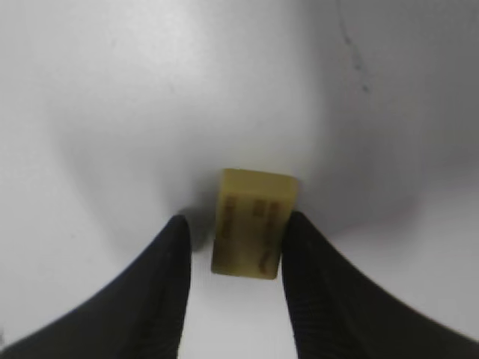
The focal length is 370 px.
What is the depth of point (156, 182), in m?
0.110
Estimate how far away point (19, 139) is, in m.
0.103
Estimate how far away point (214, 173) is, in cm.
10.8
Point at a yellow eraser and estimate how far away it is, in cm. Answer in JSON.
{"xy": [254, 217], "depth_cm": 10.2}
